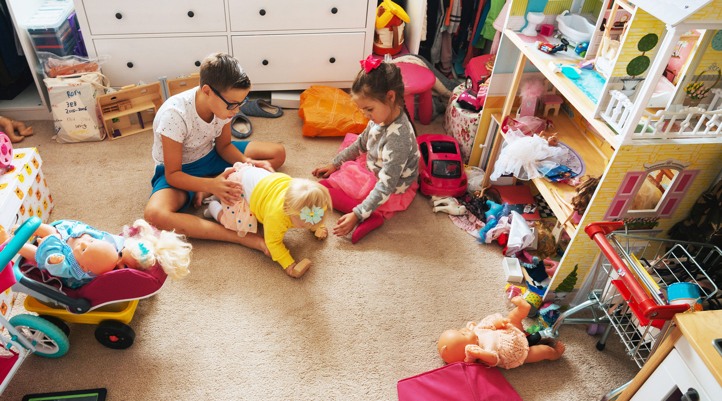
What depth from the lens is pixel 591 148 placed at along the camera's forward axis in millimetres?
1975

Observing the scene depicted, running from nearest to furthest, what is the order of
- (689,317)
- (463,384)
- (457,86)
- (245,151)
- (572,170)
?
(689,317), (463,384), (572,170), (245,151), (457,86)

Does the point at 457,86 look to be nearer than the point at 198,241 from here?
No

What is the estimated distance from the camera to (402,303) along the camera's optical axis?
1.81 metres

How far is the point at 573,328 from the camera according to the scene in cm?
175

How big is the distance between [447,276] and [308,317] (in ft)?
1.98

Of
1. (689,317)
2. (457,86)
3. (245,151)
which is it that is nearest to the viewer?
(689,317)

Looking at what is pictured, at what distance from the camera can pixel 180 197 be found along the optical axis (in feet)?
6.70

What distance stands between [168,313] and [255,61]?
1.65 m

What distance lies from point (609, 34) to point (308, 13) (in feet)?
5.44

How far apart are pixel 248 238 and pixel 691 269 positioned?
5.23 feet

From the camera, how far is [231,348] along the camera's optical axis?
1.63 m

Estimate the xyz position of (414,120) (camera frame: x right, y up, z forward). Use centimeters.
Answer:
(33, 50, 288)

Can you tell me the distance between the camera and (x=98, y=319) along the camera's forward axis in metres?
1.56

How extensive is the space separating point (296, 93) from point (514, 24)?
1.47 metres

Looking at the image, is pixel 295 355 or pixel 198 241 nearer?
pixel 295 355

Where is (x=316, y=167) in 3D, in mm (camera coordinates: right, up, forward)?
(-235, 174, 2465)

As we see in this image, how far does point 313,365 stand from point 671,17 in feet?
4.73

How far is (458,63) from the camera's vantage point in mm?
3260

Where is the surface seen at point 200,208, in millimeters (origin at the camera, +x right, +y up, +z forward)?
(-751, -35, 2178)

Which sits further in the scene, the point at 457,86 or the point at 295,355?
the point at 457,86

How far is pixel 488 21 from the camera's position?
9.41ft

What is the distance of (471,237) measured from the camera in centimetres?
213
